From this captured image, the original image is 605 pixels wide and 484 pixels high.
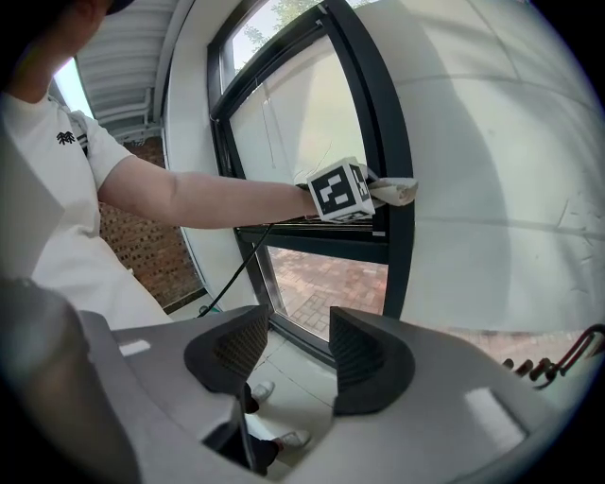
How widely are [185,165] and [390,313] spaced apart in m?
1.16

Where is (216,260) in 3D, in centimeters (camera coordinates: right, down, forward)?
(-53.3, 14.0, 81.7)

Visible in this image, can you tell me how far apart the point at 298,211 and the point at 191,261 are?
6.499ft

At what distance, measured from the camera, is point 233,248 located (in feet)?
2.90

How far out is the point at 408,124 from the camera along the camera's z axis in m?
0.23

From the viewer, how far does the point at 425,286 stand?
1.143ft

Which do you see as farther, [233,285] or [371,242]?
[233,285]

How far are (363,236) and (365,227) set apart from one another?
0.03 m

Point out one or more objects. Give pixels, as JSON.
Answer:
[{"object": "cloth", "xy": [397, 193]}]

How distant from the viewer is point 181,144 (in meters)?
0.58

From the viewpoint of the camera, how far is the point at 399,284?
1.069ft

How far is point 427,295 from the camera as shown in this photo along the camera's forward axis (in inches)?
13.84

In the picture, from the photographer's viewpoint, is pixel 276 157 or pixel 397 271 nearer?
pixel 397 271

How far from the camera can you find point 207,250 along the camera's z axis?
77.8 centimetres

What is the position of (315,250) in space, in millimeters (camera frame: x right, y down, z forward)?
(53, 46, 506)

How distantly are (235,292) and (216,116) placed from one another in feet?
3.71

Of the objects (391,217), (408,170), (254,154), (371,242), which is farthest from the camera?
(254,154)

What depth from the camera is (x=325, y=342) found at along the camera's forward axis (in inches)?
31.79
